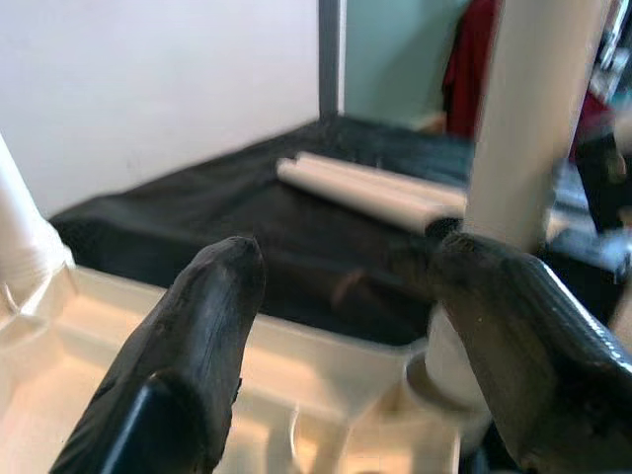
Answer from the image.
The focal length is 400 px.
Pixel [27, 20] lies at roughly 40.6 centimetres from the camera.
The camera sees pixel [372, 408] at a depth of 21.9 centimetres.
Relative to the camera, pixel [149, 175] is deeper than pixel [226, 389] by 48.4 centimetres.
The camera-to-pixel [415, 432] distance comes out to 20.8 centimetres.
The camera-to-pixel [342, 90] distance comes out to 84.3 centimetres.
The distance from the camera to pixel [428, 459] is 19.9 centimetres.
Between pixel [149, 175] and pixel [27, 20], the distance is 20.9 centimetres.
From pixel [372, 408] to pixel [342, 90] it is 74.2 centimetres.
